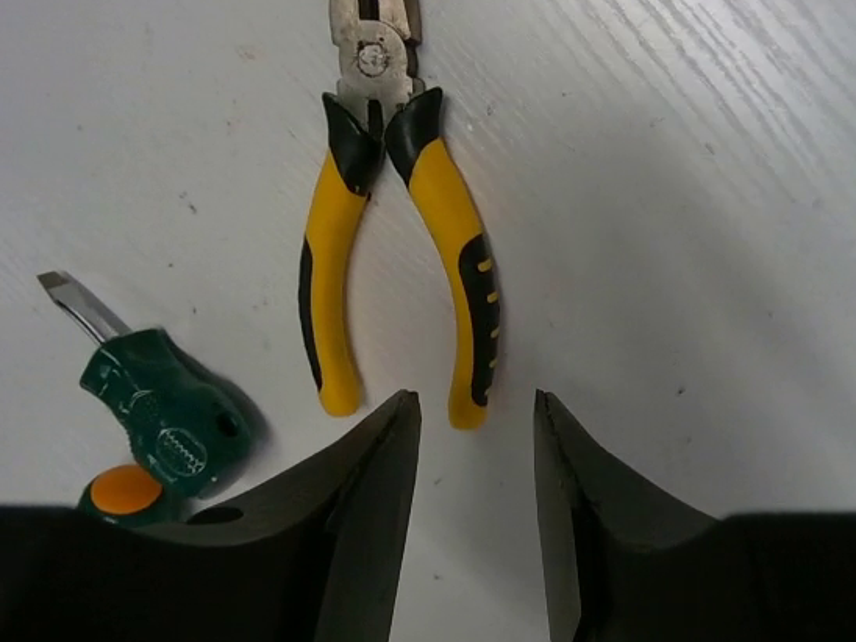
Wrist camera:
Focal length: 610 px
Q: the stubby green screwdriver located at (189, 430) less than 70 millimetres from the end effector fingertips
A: no
